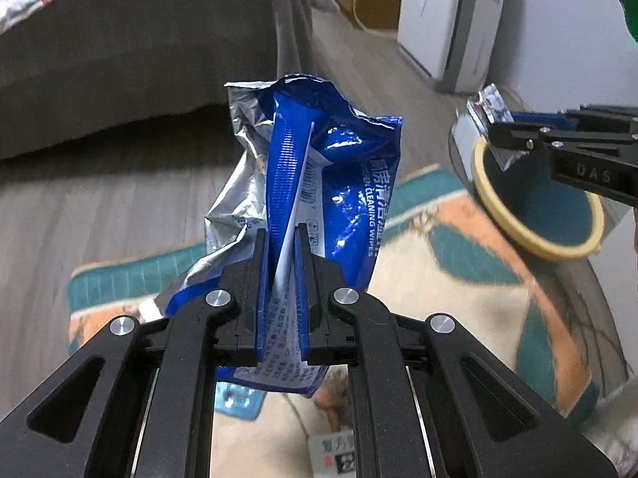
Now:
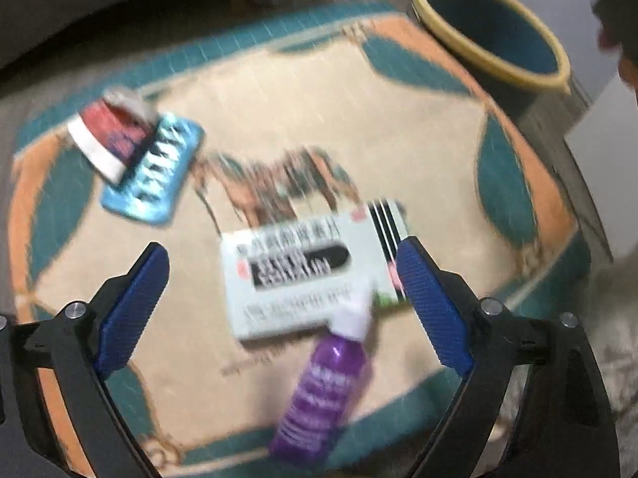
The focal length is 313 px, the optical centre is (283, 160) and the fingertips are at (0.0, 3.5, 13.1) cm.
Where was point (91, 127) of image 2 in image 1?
[161, 310]
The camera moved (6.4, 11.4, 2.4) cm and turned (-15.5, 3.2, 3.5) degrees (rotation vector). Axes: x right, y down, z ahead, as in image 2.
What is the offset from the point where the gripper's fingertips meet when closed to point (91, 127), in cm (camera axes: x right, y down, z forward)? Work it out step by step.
In image 1: (161, 310)
Lens distortion: too large to triangulate
Estimated depth ≈ 25.0 cm
Right of the camera ≈ -17.9 cm
Down from the camera ≈ -3.1 cm
Offset = (right, down, depth) − fingertips = (-17.9, -3.1, 25.0) − (0.0, 3.5, 13.1) = (-17.9, -6.6, 11.9) cm
Would the fingertips close on that exact spot? no
